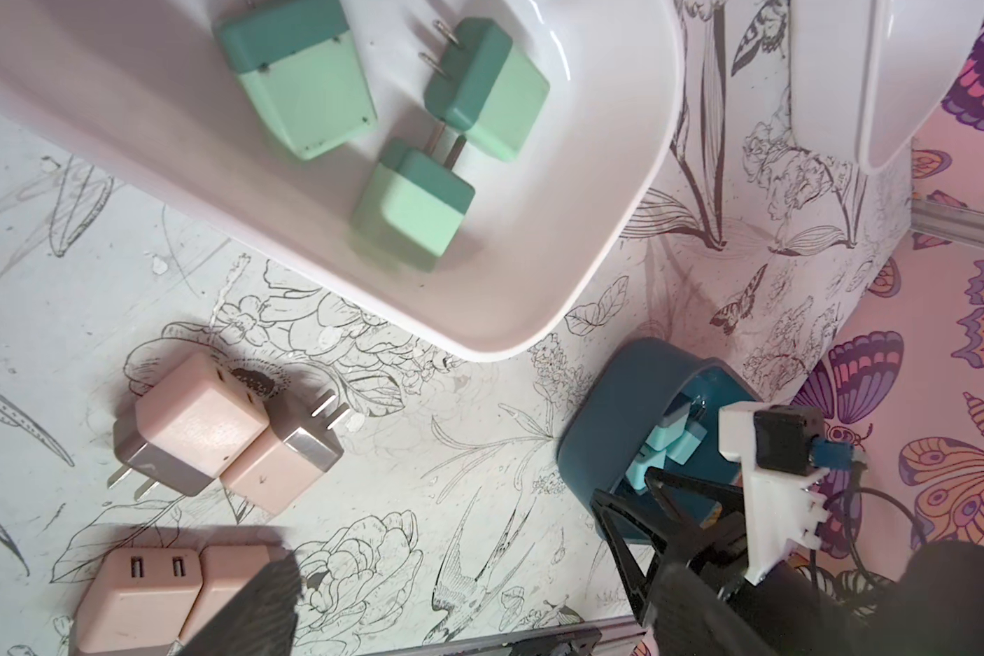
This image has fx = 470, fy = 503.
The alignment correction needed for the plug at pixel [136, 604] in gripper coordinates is 6 in to the left and 4 in down.
